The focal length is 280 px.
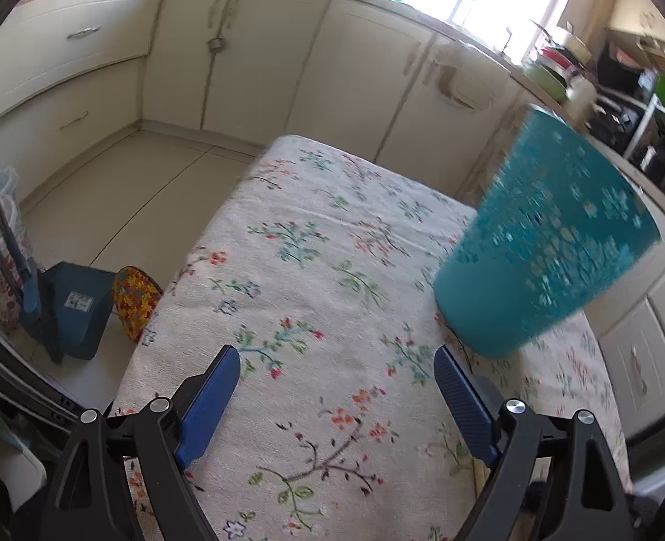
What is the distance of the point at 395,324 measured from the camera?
0.176 meters

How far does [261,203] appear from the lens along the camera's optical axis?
206 mm

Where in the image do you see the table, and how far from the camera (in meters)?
[292,233], 0.197 meters

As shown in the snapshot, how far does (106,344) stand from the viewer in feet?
1.422

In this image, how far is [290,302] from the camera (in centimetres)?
15.9

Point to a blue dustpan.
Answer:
(71, 305)

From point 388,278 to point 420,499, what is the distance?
0.149 metres

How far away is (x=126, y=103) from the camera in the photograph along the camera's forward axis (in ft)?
2.567

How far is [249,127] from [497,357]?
1108 mm

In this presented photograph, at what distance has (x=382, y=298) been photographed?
186mm

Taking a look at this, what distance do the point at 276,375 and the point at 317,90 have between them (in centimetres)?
99.0

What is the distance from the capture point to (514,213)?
13.6cm

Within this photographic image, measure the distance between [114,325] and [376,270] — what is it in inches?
23.27

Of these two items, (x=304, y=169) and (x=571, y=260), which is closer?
(x=571, y=260)

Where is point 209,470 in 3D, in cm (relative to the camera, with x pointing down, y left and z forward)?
(8.2, 5.2, 8.5)

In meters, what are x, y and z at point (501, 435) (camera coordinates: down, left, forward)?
(0.048, -0.049, 0.060)

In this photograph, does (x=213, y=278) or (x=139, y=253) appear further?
(x=139, y=253)

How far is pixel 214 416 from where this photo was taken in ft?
0.277
